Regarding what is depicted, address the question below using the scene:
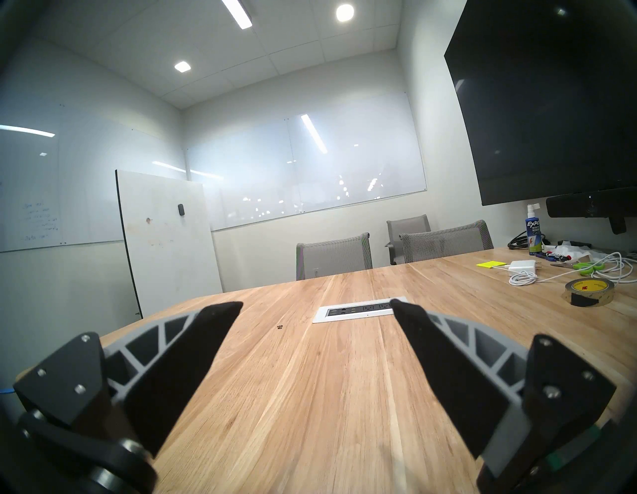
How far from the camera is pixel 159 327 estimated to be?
0.078 meters

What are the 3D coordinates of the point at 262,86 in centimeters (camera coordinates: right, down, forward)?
(-67.7, -201.2, 296.2)

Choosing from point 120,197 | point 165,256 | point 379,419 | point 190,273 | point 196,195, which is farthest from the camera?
point 196,195

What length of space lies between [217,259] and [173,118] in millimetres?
2014

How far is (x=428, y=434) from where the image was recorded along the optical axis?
0.696 feet

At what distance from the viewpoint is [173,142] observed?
118.28 inches

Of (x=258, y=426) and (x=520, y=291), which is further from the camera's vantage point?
(x=520, y=291)

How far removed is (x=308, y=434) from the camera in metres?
0.247

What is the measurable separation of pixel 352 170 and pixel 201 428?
2.837m

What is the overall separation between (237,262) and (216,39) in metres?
2.540

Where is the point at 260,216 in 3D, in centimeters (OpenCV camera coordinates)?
(-69.8, -32.9, 308.3)

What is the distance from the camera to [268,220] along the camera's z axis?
3065 mm

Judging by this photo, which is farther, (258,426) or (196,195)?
(196,195)

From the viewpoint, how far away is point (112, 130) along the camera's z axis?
2.076m

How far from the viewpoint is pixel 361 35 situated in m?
2.369

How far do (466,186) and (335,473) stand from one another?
6.430 feet

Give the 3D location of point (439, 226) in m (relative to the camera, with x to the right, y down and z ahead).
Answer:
(1.320, -0.166, 2.495)

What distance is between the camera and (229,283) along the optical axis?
322.5cm

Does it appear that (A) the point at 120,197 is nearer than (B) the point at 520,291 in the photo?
No

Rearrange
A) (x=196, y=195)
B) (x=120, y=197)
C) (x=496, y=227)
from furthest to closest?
(x=196, y=195) > (x=120, y=197) > (x=496, y=227)

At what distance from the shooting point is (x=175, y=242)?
95.28 inches

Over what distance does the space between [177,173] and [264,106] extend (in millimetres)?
1430

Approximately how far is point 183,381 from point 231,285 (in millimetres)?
3375
